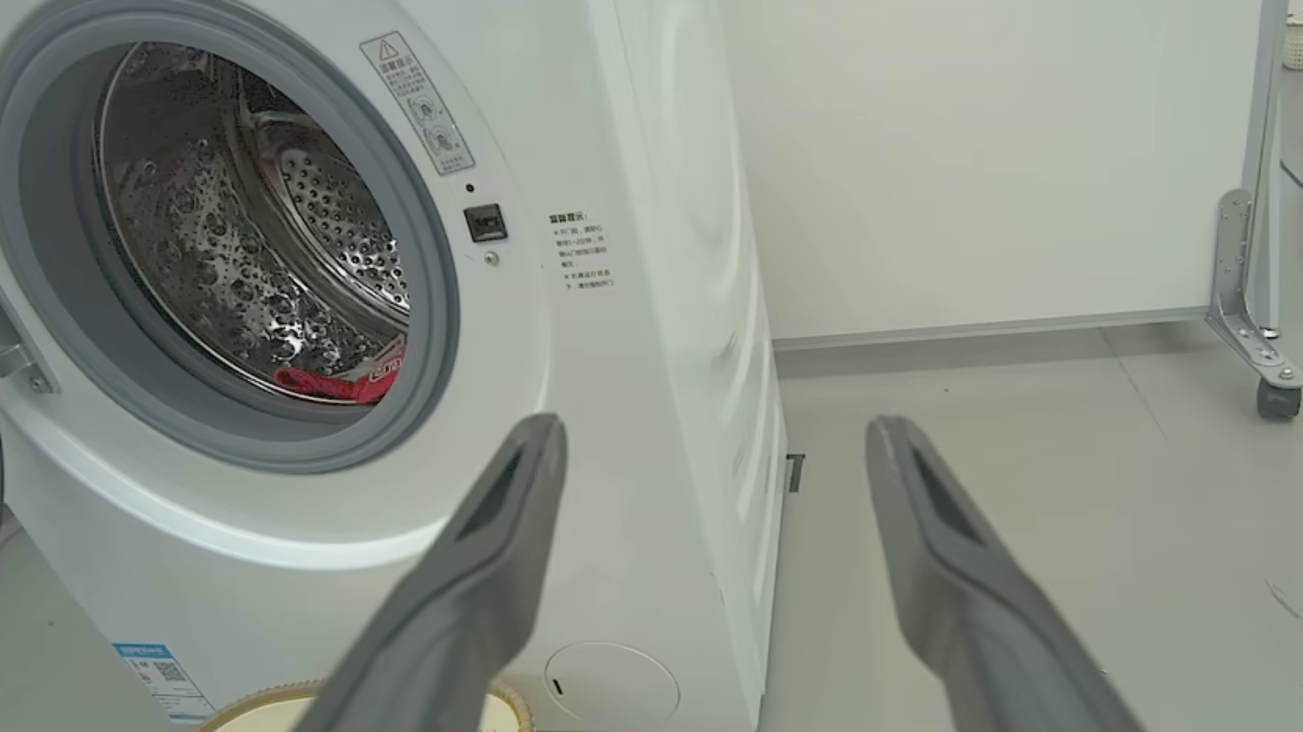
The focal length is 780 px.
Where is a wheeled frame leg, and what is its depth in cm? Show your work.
Location: (1281, 386)
Endpoints: (1218, 219), (1277, 419)
Size in the image = √((1277 − 1218)² + (419 − 219)²) = 209 px
Physical size ≈ 25.3 cm
Depth = focal length × physical size / size in the image = 780 × 25.3 / 209 = 94.4 cm
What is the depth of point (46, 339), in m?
0.547
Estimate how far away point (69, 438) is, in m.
0.591
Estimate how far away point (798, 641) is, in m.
0.738
